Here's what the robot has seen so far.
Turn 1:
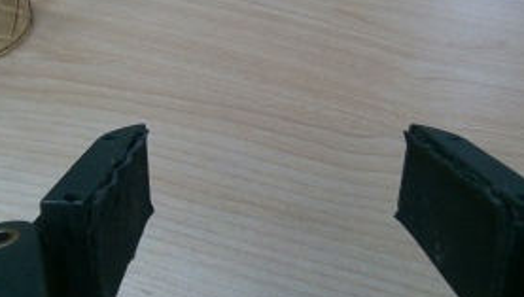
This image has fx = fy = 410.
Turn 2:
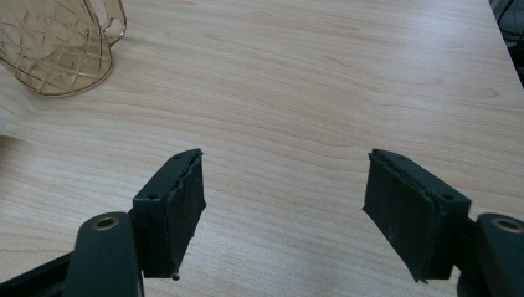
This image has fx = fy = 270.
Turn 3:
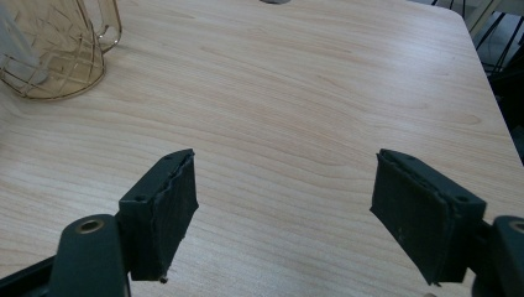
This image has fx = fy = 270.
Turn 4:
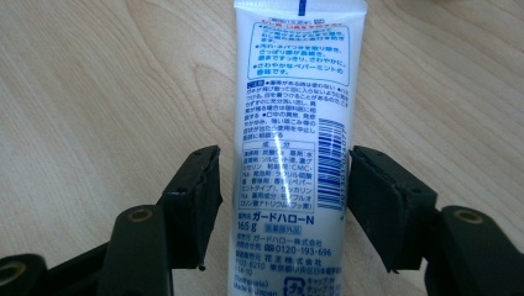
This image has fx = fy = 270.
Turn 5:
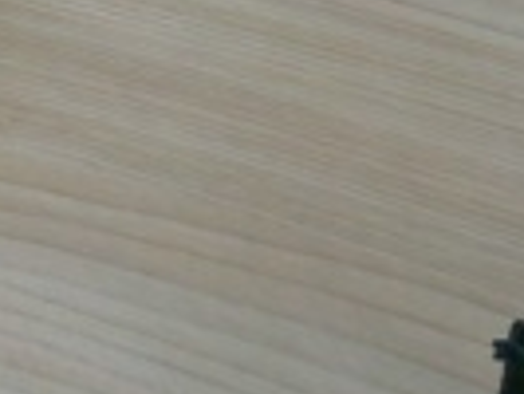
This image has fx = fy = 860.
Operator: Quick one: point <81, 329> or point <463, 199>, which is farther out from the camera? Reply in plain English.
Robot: Farther: point <463, 199>
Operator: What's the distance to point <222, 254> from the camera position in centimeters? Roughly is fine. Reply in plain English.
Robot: Around 18 cm.
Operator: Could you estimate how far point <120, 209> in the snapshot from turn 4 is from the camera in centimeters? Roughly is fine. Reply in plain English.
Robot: Approximately 12 cm.
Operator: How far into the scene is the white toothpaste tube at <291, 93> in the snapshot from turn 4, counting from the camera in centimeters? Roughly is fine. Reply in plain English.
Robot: The white toothpaste tube at <291, 93> in the snapshot from turn 4 sits about 10 cm away.
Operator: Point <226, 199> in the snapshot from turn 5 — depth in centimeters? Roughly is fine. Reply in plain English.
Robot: Maybe 19 cm.
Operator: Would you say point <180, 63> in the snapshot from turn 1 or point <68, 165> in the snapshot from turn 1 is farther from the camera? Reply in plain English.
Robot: I'd go with point <180, 63> in the snapshot from turn 1.
